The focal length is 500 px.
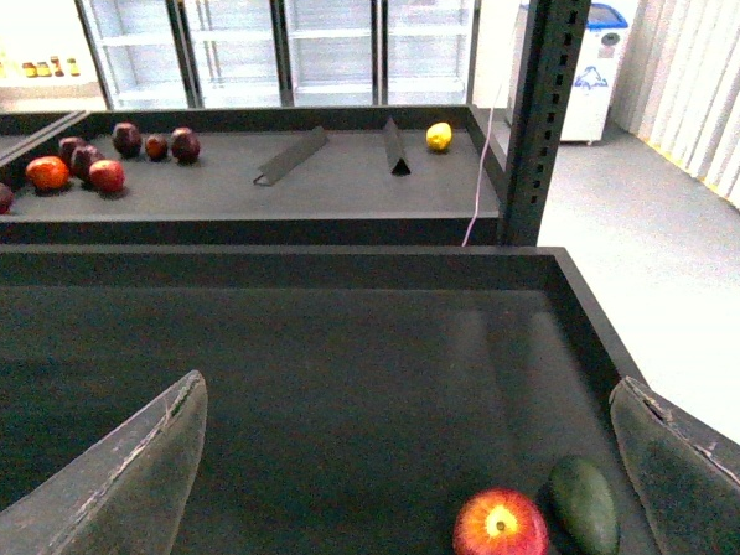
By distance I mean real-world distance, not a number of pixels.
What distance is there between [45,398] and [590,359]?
69.0 centimetres

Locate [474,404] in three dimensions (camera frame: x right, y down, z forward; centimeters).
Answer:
(12.8, 15.6, 60.5)

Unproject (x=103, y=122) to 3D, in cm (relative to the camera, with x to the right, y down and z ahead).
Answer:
(-79.8, -46.6, 146.9)

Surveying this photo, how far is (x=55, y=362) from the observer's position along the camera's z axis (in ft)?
2.18

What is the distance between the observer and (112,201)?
1.09 meters

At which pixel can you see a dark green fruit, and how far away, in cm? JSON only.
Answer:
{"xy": [583, 507], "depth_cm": 44.1}

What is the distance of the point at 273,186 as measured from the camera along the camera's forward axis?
1.15m

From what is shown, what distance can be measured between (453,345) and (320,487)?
0.28 metres

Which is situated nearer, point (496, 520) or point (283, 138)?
point (496, 520)

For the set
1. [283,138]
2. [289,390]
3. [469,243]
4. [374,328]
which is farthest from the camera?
[283,138]

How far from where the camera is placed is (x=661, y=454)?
8.4cm

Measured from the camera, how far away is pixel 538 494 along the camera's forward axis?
1.626 feet

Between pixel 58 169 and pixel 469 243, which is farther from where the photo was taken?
pixel 58 169

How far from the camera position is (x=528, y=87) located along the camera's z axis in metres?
0.69

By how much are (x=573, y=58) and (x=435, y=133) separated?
689mm

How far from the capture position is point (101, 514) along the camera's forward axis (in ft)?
0.21

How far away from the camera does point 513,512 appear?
417 millimetres

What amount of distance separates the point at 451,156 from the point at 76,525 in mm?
1301

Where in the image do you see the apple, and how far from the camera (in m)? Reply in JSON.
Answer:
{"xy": [502, 530], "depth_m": 0.405}
